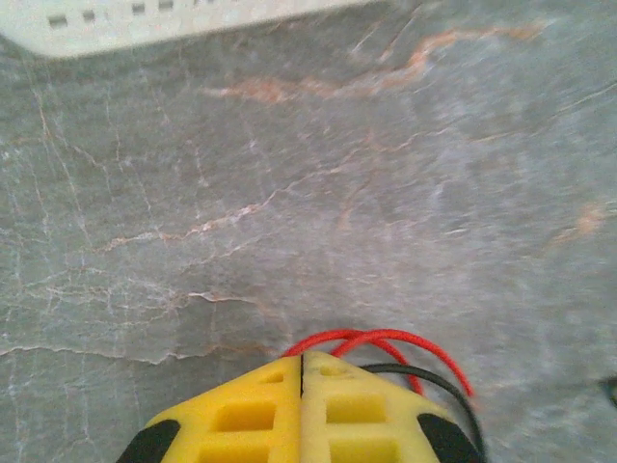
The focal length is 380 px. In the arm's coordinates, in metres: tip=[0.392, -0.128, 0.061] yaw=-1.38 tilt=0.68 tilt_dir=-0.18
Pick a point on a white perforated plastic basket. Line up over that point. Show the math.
White perforated plastic basket: pixel (52, 28)
Going straight down, the gripper lands at: (274, 349)
Gap right in the picture ≈ -0.071 m
Gap up in the picture ≈ 0.097 m
Picture right, in the arm's axes = (cos(yaw), sin(yaw)) = (cos(-1.38), sin(-1.38)) = (0.190, -0.982)
Picture up, in the arm's axes = (-sin(yaw), cos(yaw)) = (0.982, 0.190)
Move = gap right · picture right + gap up · picture up = -0.071 · (0.190, -0.982) + 0.097 · (0.982, 0.190) = (0.082, 0.088) m
Goal = tip + move = (0.392, -0.128) + (0.082, 0.088) = (0.474, -0.040) m
Length of the move = √(0.082² + 0.088²) = 0.120 m
Lined up already (within 0.02 m)? 0.120 ≥ 0.02, so no
